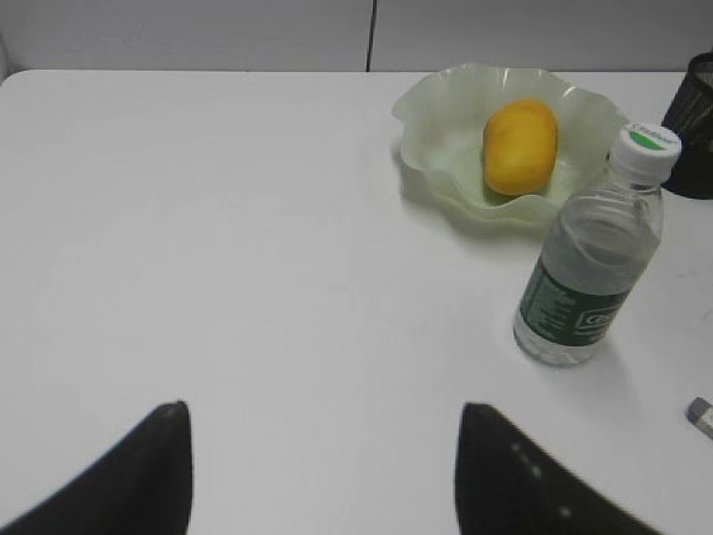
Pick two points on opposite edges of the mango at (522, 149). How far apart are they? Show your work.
Real size ≈ 6.1 cm
Opposite edges: (482, 149), (556, 149)
Size in pixels = 556 − 482 = 74 px
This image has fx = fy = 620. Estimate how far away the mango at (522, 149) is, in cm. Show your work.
Distance = focal length × real size ÷ size in pixels = 620 × 6.1 ÷ 74 = 51.1 cm
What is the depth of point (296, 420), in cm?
39.3
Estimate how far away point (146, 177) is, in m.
0.555
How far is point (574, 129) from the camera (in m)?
0.578
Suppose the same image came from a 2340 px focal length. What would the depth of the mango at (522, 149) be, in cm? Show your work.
Distance = focal length × real size ÷ size in pixels = 2340 × 6.1 ÷ 74 = 192.9 cm
